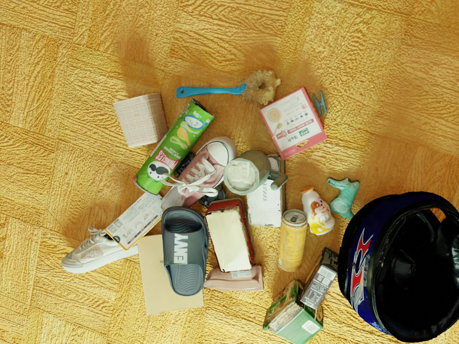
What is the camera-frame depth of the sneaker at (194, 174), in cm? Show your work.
Opposite edges: (226, 137), (163, 210)
True size across the line of sight ≈ 21.8 cm
Size in the image = sqrt((226 - 163)^2 + (210 - 137)^2) = 96 px
Focal length ≈ 440 px
Distance from the camera = focal length * true size / size in the image = 440 * 21.8 / 96 = 99.9 cm
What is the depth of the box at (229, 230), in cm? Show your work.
Opposite edges: (221, 200), (238, 271)
True size across the line of sight ≈ 17.1 cm
Size in the image = sqrt((238 - 221)^2 + (271 - 200)^2) = 73 px
Distance from the camera = focal length * true size / size in the image = 440 * 17.1 / 73 = 103.1 cm
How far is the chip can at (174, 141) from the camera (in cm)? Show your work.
Opposite edges: (203, 107), (141, 190)
True size across the line of sight ≈ 24.0 cm
Size in the image = sqrt((203 - 141)^2 + (190 - 107)^2) = 104 px
Distance from the camera = focal length * true size / size in the image = 440 * 24.0 / 104 = 101.5 cm
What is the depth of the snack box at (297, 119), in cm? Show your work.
Opposite edges: (281, 98), (306, 149)
True size across the line of sight ≈ 12.8 cm
Size in the image = sqrt((306 - 281)^2 + (149 - 98)^2) = 57 px
Distance from the camera = focal length * true size / size in the image = 440 * 12.8 / 57 = 98.8 cm
